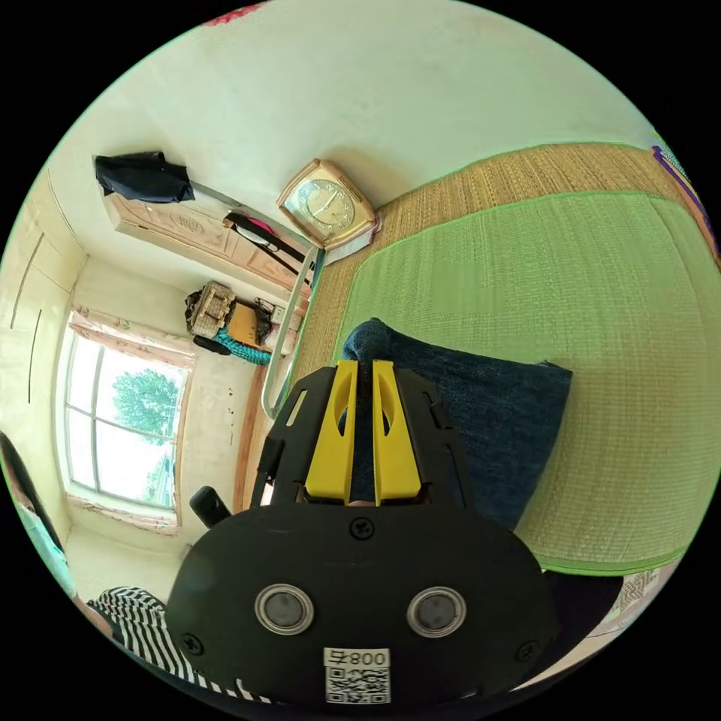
Would the surface at (174, 371) be more than 5 m from the camera in this shot? Yes or no?
No

Tell me the distance from the viewpoint to the surface at (221, 363).
2.6 m.

What depth would a depth sensor at the camera report for the surface at (209, 447)?
Close to 2.5 m.

the depth at the surface at (194, 438)?
I'd say 2.4 m.

Range to the surface at (197, 484)?
Depth: 2.3 m.

